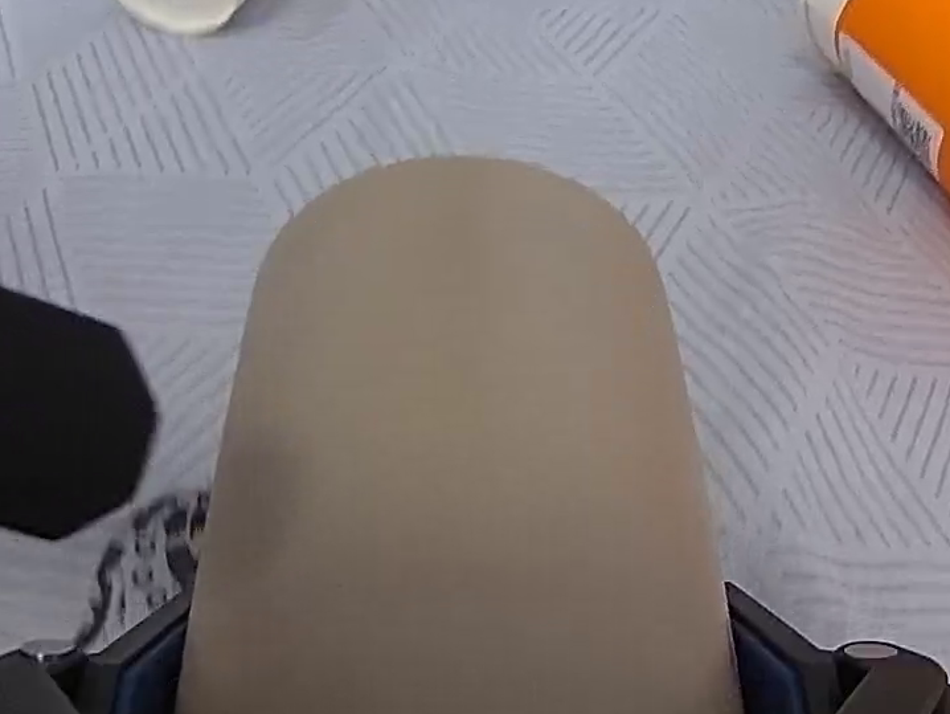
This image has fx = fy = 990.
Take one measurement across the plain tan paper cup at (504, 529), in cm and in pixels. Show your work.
Physical size: about 5.9 cm
Endpoints: (206, 530), (713, 529)
Size in the image = sqrt((713 - 206)^2 + (530 - 529)^2) = 507 px
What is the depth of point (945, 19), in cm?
23.1
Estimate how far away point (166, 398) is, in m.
0.207
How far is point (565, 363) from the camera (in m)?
0.117
